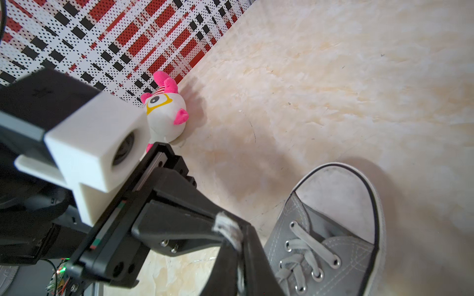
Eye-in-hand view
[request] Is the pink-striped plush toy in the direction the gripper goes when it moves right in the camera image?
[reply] no
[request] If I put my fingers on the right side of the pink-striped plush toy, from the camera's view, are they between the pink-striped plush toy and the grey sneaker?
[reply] yes
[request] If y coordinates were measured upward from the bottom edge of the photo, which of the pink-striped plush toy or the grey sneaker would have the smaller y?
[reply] the grey sneaker
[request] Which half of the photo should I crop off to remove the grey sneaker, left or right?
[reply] right
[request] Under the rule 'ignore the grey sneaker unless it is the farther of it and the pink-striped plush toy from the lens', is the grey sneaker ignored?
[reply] yes
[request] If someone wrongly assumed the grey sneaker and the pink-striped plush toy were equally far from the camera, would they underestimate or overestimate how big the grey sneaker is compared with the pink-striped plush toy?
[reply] overestimate
